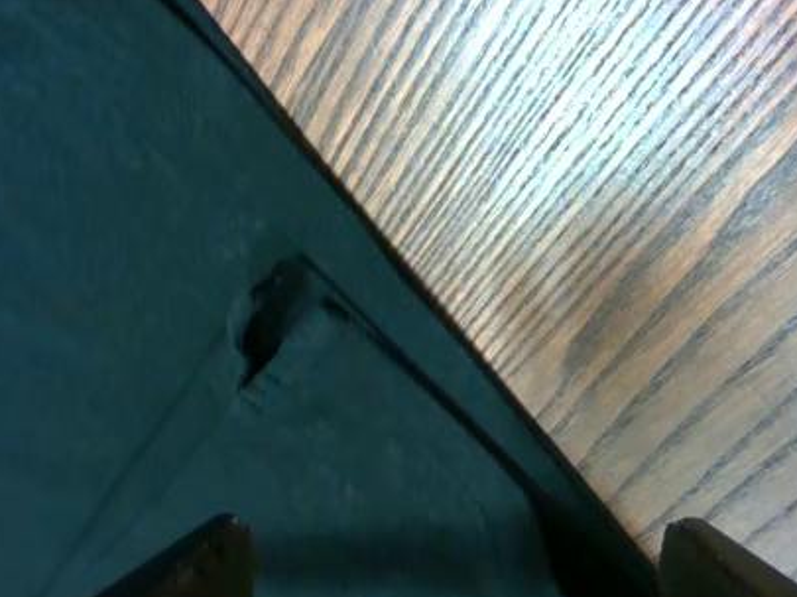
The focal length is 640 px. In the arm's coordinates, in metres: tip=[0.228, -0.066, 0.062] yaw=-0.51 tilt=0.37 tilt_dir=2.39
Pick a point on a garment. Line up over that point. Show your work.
Garment: pixel (148, 347)
Spot straight below the gripper: (559, 366)
Gap right in the image ≈ -0.138 m
Gap up in the image ≈ -0.017 m, after correcting for the viewing angle (in raw pixels, the point is above the landing spot)
Image right, in the arm's axes = (cos(yaw), sin(yaw)) = (cos(-0.51), sin(-0.51)) = (0.873, -0.488)
Image up, in the arm's axes = (-sin(yaw), cos(yaw)) = (0.488, 0.873)
Move = gap right * image right + gap up * image up = -0.138 * (0.873, -0.488) + (-0.017) * (0.488, 0.873) = (-0.129, 0.053) m
Target = tip + move = (0.228, -0.066) + (-0.129, 0.053) = (0.099, -0.013) m
Length of the move = sqrt((-0.129)^2 + 0.053^2) = 0.139 m
Already lined up (within 0.02 m)? 0.139 >= 0.02, so no
